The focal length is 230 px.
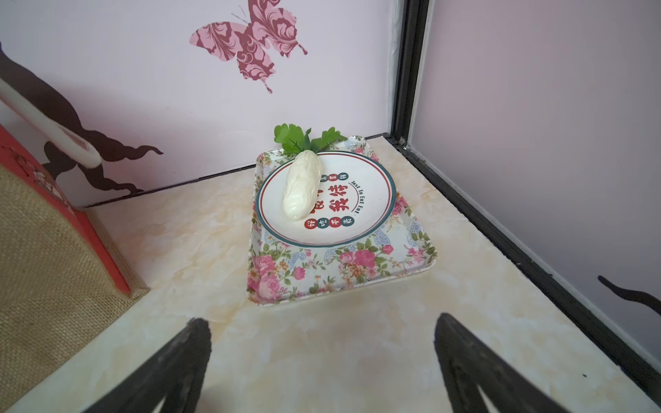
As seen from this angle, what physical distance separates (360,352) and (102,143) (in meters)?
0.527

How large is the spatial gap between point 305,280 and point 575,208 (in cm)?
32.1

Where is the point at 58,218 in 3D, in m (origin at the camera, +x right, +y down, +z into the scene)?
(-0.229, 0.017, 0.200)

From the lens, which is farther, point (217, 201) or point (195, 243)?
point (217, 201)

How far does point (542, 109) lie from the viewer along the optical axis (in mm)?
275

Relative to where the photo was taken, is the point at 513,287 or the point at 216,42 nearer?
the point at 513,287

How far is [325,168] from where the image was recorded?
40.5cm

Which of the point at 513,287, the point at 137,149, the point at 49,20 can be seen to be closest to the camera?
the point at 513,287

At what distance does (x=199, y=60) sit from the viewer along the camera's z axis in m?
0.401

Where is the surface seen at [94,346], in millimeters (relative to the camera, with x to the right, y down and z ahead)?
(-236, 144, 240)

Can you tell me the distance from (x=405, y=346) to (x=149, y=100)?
51.6 centimetres

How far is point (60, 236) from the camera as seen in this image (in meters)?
0.204

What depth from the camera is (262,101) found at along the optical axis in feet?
1.520

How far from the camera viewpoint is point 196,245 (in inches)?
12.84

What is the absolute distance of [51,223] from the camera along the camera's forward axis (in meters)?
0.196

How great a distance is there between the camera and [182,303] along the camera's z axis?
26.6cm

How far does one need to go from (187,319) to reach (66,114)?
0.397 meters

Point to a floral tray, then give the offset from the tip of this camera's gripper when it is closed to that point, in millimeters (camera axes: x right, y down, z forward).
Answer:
(340,279), offset (20, 36, 172)
